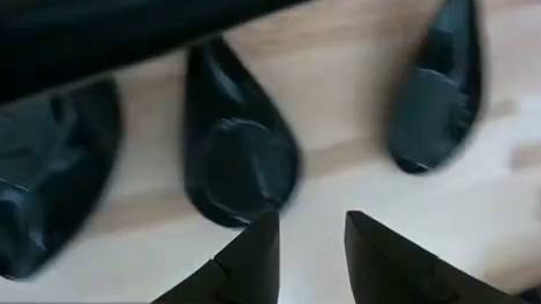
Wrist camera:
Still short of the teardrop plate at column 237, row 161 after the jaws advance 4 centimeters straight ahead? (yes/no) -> Yes.
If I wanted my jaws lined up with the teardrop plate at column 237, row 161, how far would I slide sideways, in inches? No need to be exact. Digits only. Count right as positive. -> -1
